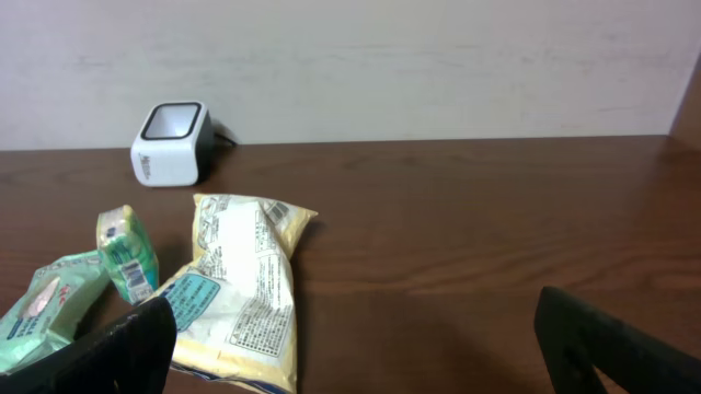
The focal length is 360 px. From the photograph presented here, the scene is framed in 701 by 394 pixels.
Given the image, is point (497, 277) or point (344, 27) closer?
point (497, 277)

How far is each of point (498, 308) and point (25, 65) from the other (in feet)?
2.44

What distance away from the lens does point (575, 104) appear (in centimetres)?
57.9

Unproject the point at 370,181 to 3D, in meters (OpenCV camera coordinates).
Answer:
(0.032, -0.020, 0.491)

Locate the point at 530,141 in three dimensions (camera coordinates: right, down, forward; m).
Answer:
(0.304, -0.089, 0.587)

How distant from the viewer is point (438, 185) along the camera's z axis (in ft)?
1.55

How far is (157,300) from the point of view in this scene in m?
0.09

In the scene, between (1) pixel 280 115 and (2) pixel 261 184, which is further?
(1) pixel 280 115

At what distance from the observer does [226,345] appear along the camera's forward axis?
22.5cm

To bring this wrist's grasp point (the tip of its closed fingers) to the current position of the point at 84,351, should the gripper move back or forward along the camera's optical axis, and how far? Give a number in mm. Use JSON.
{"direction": "back", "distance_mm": 29}

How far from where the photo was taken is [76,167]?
0.56 m

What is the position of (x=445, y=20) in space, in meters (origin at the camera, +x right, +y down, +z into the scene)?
(0.143, -0.256, 0.516)

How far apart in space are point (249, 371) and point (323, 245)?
0.17m

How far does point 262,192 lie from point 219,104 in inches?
8.06

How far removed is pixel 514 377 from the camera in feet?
0.80

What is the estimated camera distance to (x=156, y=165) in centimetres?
47.6

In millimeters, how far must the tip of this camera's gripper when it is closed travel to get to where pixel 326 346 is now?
195

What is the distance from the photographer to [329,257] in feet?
1.18

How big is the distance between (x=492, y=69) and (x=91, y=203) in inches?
23.89

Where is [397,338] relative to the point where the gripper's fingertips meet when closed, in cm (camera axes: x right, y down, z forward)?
(3.9, 7.6, 18.0)

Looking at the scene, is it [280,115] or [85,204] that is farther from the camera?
[280,115]

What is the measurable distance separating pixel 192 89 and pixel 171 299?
418 mm

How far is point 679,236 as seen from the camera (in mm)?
367

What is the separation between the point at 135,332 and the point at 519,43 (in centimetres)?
60.7

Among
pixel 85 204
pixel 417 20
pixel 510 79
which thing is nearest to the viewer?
pixel 85 204

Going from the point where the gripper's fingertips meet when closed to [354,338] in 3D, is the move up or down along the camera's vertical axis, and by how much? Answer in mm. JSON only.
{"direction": "down", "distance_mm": 77}

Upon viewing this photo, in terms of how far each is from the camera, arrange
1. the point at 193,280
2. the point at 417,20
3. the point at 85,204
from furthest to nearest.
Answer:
the point at 417,20 > the point at 85,204 > the point at 193,280
